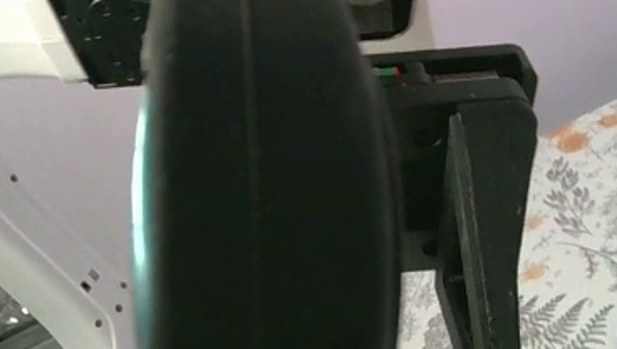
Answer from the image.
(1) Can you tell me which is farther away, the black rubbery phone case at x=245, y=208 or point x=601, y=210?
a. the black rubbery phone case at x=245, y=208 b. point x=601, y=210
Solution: b
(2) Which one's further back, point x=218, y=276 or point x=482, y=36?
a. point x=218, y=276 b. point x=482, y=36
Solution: b
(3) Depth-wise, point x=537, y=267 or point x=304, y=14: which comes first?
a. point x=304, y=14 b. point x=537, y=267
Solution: a
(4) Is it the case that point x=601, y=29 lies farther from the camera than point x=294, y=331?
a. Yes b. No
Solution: a
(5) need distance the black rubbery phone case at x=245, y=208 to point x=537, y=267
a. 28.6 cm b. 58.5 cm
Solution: b
